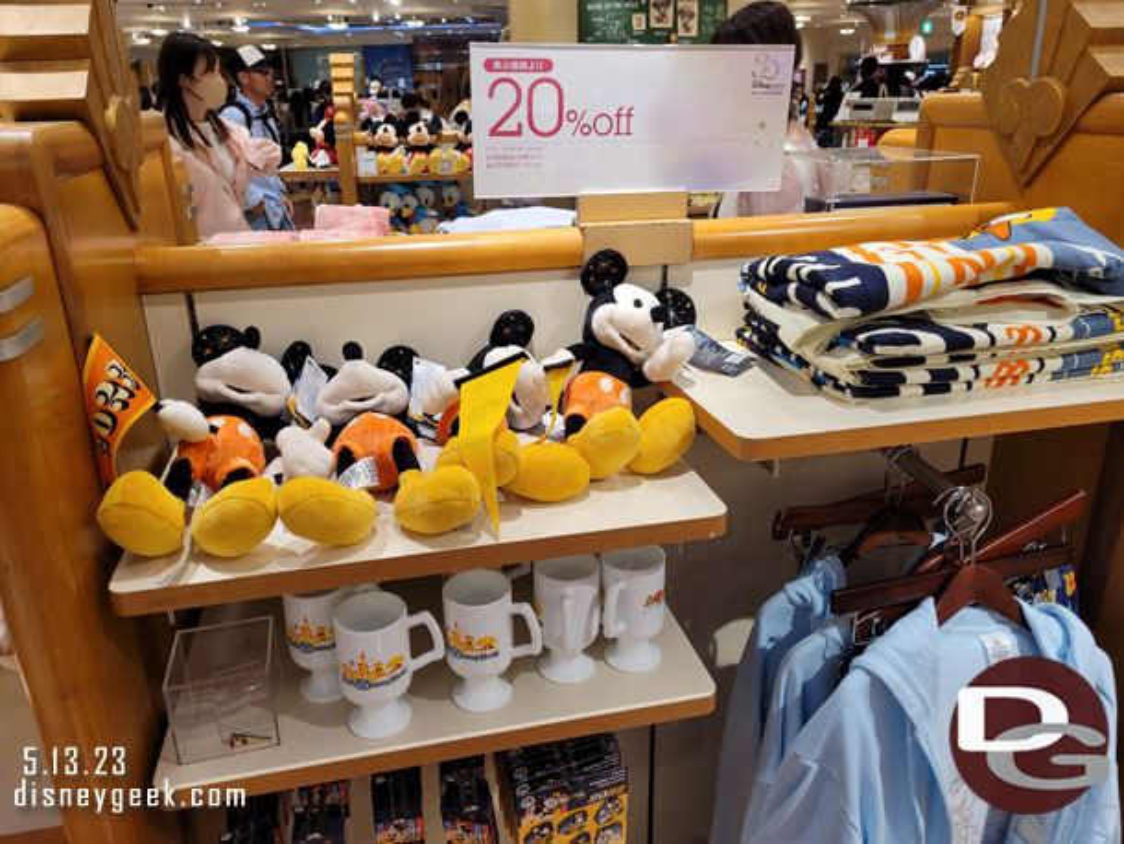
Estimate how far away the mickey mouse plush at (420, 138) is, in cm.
424.6
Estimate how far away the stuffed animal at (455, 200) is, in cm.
462.1
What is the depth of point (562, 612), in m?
1.03
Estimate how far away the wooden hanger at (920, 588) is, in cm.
106.6
